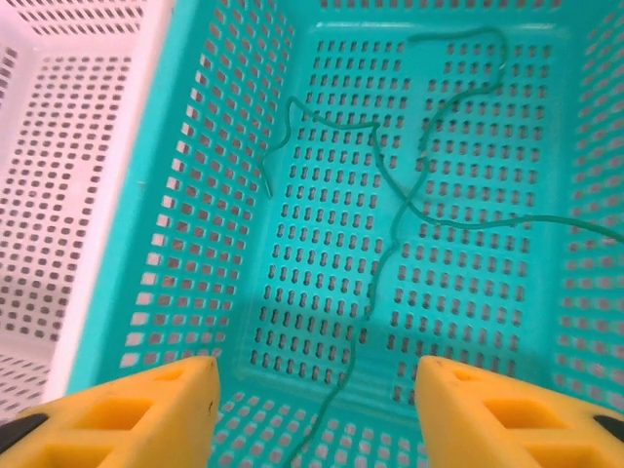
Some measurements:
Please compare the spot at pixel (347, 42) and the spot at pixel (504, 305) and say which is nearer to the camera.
the spot at pixel (504, 305)
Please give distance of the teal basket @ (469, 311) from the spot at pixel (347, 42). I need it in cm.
21.8 centimetres
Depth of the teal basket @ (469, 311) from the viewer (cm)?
24.1 centimetres
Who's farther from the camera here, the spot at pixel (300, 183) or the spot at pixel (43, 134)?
the spot at pixel (43, 134)
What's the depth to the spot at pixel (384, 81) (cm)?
28.4 centimetres
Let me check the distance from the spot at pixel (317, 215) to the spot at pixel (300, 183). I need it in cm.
2.7 centimetres
